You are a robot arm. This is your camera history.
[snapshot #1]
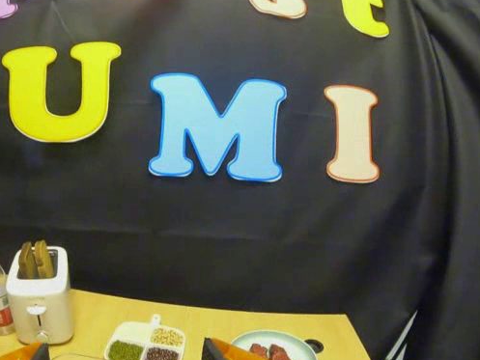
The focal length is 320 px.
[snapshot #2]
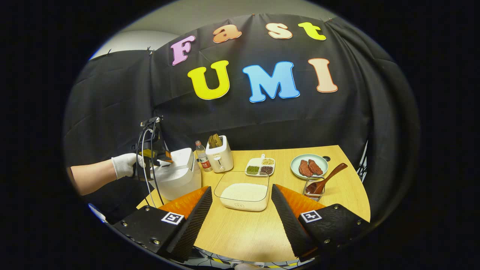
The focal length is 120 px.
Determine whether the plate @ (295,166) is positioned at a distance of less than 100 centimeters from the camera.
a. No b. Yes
b

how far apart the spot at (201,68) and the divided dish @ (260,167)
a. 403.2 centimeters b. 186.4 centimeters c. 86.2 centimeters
c

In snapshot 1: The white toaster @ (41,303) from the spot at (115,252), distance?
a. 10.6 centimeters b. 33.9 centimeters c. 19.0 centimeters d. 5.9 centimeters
b

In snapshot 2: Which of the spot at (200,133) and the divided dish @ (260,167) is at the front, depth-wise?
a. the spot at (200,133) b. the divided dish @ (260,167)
b

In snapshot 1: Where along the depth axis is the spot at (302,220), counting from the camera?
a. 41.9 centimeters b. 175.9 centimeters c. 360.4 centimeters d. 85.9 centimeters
d

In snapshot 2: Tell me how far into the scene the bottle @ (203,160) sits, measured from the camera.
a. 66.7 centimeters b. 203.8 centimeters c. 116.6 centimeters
a

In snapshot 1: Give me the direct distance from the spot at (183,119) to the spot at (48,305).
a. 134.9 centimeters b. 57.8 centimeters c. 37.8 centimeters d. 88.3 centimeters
b

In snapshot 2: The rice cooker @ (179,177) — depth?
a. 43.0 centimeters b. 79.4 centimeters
a

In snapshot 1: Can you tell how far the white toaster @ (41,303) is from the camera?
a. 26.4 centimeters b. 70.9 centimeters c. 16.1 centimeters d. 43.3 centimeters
d

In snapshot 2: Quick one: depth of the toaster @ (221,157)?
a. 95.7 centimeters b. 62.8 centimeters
b

